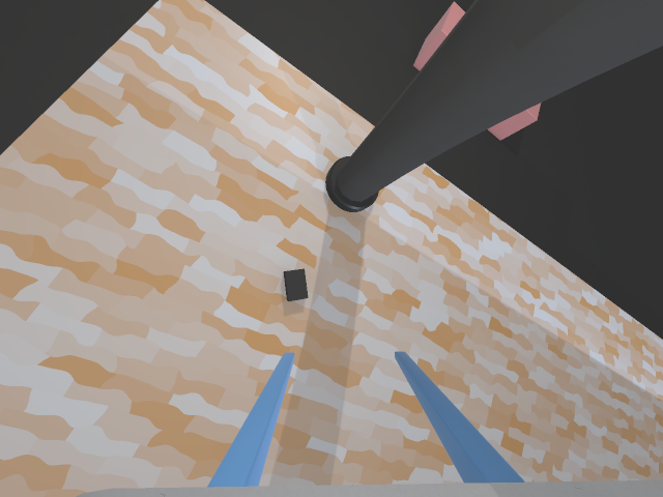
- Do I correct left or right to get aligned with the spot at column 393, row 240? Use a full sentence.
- In this image, the spot at column 393, row 240 sits on the gripper's right.
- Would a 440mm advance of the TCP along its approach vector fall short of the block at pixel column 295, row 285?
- No
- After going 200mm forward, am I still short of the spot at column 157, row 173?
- No
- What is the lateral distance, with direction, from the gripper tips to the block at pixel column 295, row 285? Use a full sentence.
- The left/right gap between the gripper fingers and the block at pixel column 295, row 285 measures 56mm to the left.
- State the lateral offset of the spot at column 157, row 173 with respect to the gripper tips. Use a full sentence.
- The lateral shift required before the jaws line up with the spot at column 157, row 173 is 229mm to the left.
